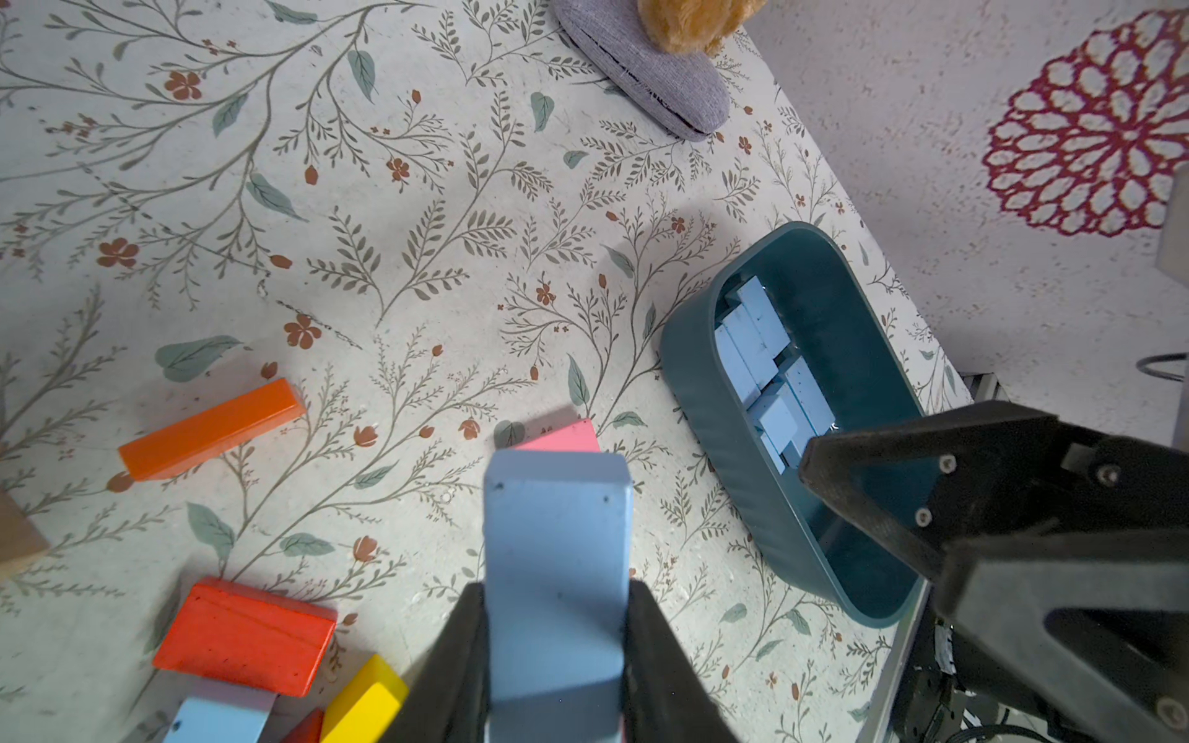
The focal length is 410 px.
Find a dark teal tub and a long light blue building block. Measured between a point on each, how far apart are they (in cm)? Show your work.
Dark teal tub: pixel (819, 553), depth ≈ 25.5 cm
Long light blue building block: pixel (555, 496), depth ≈ 7.5 cm
Offset in the image plane ≈ 18.0 cm
Depth offset = 25.5 - 7.5 = 18.0 cm
Distance = √(offset in the image plane² + depth offset²) = √(18.0² + 18.0²) = 25.5 cm
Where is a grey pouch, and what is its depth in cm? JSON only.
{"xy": [675, 86], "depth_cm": 32.7}
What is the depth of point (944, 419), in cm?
12.9
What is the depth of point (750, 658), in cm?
30.2
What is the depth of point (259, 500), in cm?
20.0
